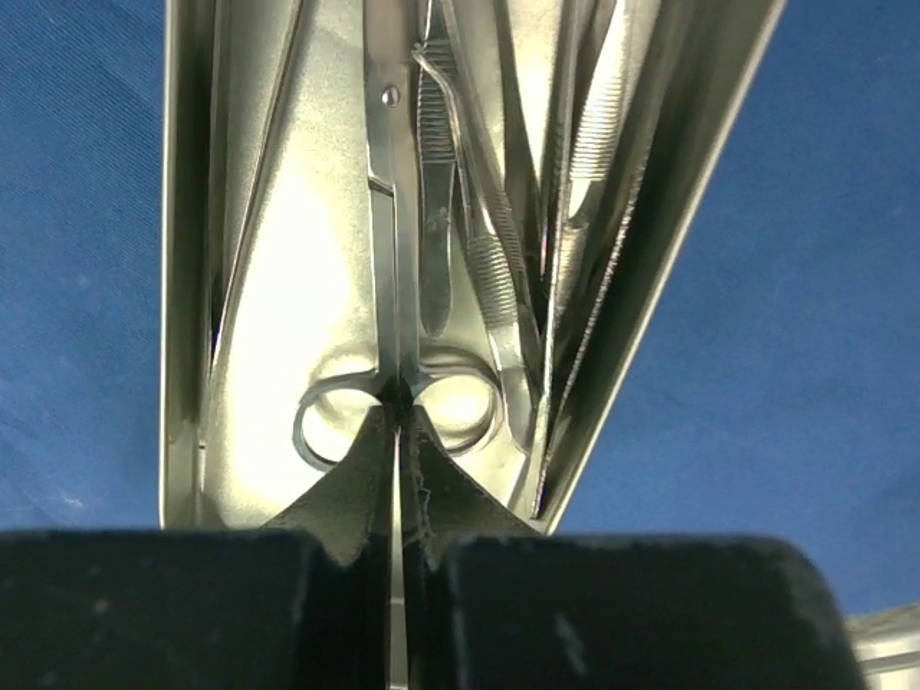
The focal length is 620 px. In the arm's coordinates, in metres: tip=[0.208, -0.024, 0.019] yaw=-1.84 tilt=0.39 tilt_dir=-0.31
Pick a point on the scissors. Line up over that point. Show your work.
Scissors: at (406, 374)
Going straight down, the gripper lands at: (398, 403)
Gap right in the picture ≈ 0.002 m
Gap up in the picture ≈ 0.008 m
Picture right, in the arm's axes = (cos(yaw), sin(yaw)) = (cos(-1.84), sin(-1.84)) = (-0.266, -0.964)
Picture up, in the arm's axes = (-sin(yaw), cos(yaw)) = (0.964, -0.266)
Move = gap right × picture right + gap up × picture up = 0.002 × (-0.266, -0.964) + 0.008 × (0.964, -0.266) = (0.007, -0.004) m
Target = tip + move = (0.208, -0.024) + (0.007, -0.004) = (0.215, -0.028) m
Distance to move = √(0.007² + (-0.004)²) = 0.008 m
Lined up before the move (within 0.02 m)? 0.008 < 0.02, so yes
